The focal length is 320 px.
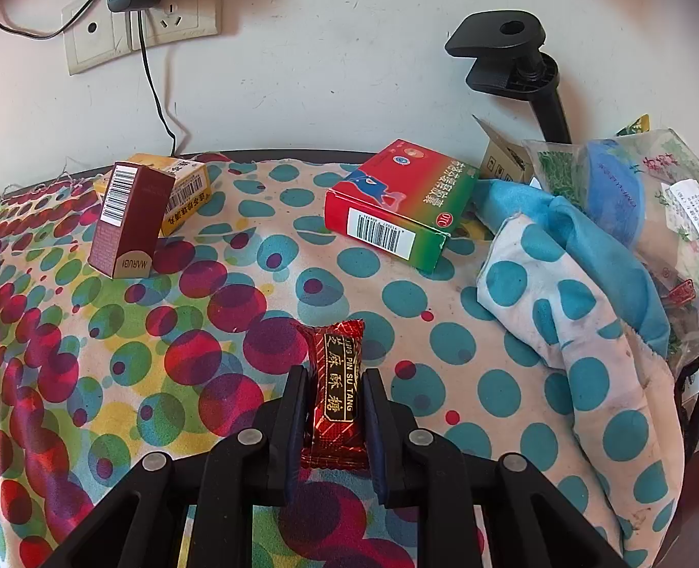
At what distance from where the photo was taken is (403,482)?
0.211ft

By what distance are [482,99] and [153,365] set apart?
1.063 ft

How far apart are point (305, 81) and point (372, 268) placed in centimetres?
18.1

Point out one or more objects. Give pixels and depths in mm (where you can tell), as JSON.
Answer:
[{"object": "black clamp stand", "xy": [512, 58]}, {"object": "maroon box", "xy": [129, 219], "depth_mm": 128}, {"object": "red candy wrapper", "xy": [335, 395], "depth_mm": 103}, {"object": "yellow box", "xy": [180, 186], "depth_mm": 172}, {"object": "bunched blue spotted cloth", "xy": [573, 309], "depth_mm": 122}, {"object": "spotted tablecloth", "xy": [52, 360]}]

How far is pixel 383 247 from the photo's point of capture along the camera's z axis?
0.176 meters

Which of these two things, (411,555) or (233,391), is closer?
(411,555)

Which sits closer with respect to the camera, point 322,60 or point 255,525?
point 255,525

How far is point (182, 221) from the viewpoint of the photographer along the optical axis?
0.184 m

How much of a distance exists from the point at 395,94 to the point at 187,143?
20.1 centimetres

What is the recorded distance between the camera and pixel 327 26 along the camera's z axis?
7.57 inches

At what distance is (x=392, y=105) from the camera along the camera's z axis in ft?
0.817

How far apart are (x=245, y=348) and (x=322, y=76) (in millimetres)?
228

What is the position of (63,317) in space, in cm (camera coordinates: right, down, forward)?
(-16.6, 1.8, 12.7)

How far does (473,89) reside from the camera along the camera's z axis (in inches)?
8.28

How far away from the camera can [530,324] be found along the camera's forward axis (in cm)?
14.3

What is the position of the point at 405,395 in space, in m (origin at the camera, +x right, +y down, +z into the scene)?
(0.024, 0.047, 0.125)

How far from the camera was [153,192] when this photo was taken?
13.7cm

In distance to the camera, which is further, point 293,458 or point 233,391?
point 233,391
